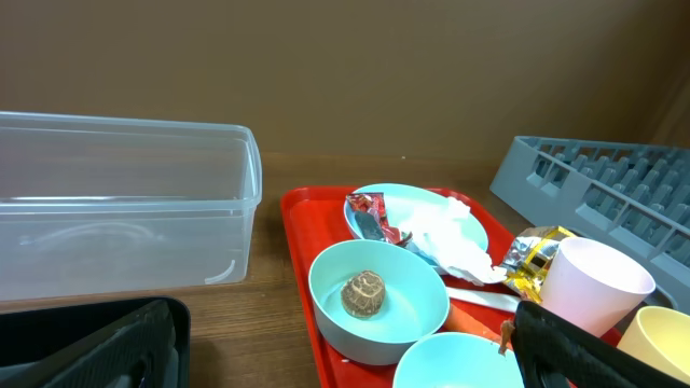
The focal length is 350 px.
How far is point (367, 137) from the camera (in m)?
0.654
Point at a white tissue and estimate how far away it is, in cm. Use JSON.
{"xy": [439, 241], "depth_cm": 35.7}
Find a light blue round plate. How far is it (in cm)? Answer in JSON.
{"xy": [403, 195], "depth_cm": 51.7}
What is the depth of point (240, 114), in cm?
57.1
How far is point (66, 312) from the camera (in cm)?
23.1
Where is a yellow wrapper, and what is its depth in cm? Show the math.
Position in the image: (533, 249)
Edge pixels: (516, 291), (548, 226)
Size in pixels = sqrt((548 - 516)^2 + (291 - 226)^2) = 72 px
True size: about 7.7 cm
Distance = focal length * true size / size in pixels = 350 * 7.7 / 72 = 37.4 cm
